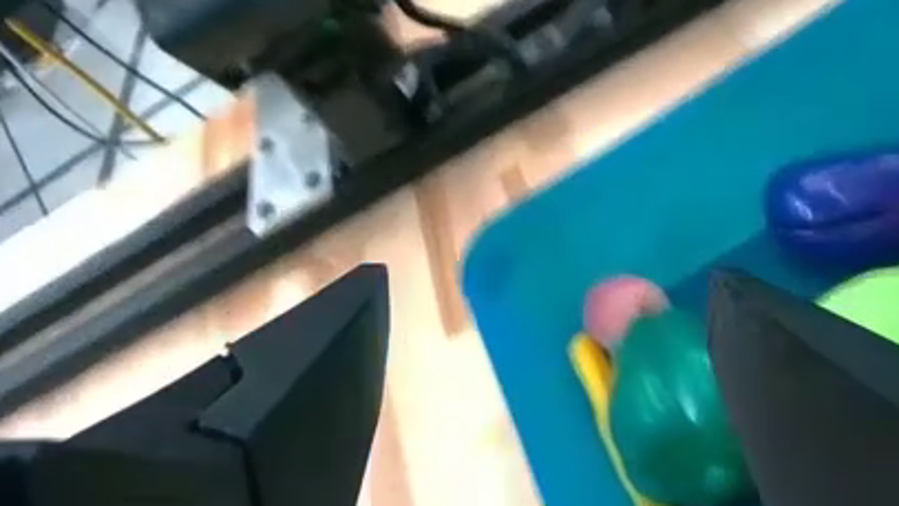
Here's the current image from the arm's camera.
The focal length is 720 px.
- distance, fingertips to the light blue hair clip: Can't see any light blue hair clip.
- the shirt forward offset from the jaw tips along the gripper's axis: Not found.
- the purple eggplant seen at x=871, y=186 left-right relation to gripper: Right.
